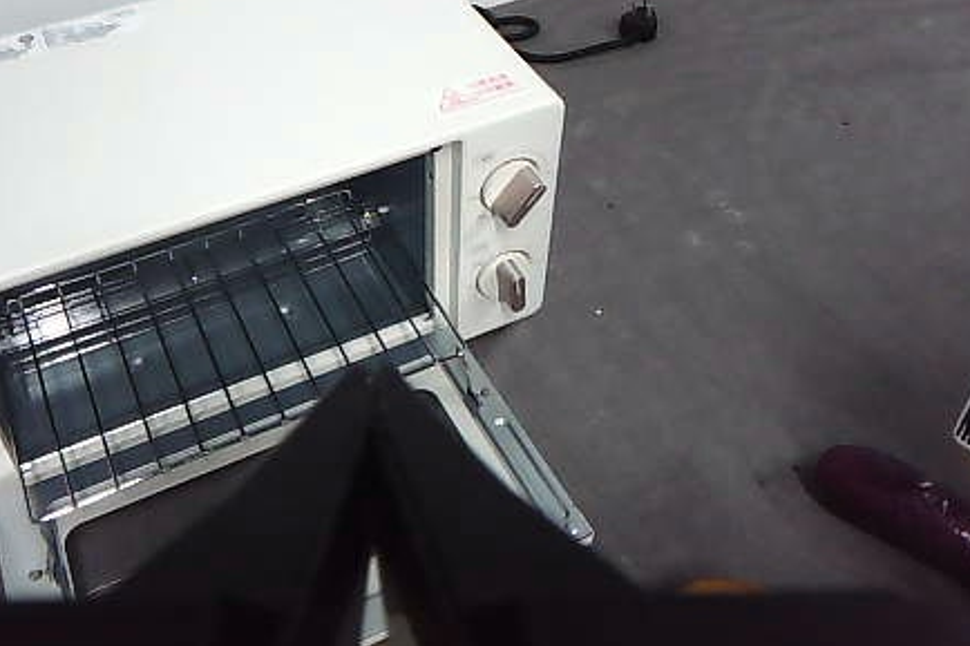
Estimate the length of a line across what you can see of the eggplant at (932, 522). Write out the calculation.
Physical span ≈ 4.1 cm
Endpoints: (914, 556), (951, 490)
Span in the image = √((951 - 914)² + (556 - 490)²) = 76 px
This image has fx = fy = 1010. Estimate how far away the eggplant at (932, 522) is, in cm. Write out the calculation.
Distance from the camera = focal length × physical span / span in the image = 1010 × 4.1 / 76 = 54.5 cm
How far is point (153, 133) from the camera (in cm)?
53.8
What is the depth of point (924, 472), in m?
0.573
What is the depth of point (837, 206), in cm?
76.6
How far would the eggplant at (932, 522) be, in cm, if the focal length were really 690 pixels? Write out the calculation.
Distance from the camera = focal length × physical span / span in the image = 690 × 4.1 / 76 = 37.2 cm
